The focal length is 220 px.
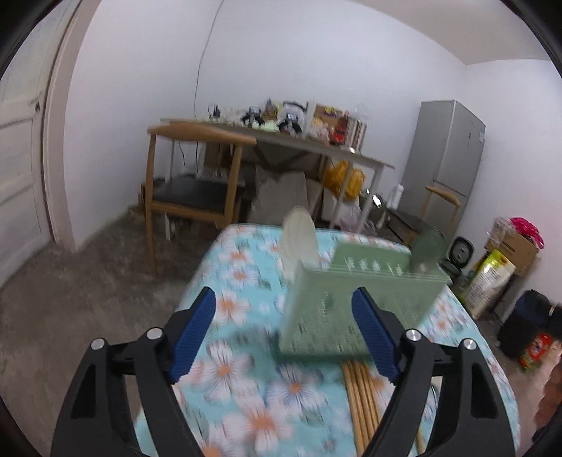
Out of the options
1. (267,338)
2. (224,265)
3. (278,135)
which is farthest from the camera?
(278,135)

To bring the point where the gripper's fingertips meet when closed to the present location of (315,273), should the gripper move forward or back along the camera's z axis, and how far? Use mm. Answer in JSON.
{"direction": "forward", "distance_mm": 39}

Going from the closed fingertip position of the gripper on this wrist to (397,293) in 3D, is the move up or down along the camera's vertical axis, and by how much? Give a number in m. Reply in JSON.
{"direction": "down", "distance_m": 0.021}

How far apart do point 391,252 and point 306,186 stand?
4.651 feet

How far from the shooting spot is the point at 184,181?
3.141 feet

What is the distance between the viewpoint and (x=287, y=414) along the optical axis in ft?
0.53

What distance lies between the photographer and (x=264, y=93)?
6.143 ft

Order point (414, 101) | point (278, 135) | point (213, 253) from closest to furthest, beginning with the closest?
point (213, 253)
point (278, 135)
point (414, 101)

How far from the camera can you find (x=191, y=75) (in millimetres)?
1649

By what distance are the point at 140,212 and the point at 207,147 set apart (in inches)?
29.06

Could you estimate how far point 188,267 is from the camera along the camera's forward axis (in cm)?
104.9

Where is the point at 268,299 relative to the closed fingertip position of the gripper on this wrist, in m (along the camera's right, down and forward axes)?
(-0.018, 0.057, 0.176)

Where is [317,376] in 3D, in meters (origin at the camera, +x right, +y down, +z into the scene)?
(0.042, 0.159, 0.208)

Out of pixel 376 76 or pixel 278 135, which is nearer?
pixel 278 135

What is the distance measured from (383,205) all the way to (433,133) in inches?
38.38

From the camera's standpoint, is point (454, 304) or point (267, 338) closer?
point (267, 338)

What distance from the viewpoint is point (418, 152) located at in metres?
1.88

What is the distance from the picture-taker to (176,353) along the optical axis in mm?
65

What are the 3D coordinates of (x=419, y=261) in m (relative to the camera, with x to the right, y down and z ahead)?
(0.169, 0.029, 0.224)

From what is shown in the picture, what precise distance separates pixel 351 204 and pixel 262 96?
1414mm

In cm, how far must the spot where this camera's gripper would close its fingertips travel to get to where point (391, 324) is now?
7.0

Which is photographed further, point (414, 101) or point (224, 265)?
point (414, 101)

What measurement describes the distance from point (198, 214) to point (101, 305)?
61.4 centimetres

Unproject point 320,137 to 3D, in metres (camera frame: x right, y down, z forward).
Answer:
(0.285, -0.716, 1.429)

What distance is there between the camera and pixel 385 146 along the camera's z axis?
2.04 m

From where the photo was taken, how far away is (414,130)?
192.1 cm

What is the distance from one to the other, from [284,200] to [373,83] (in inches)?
67.45
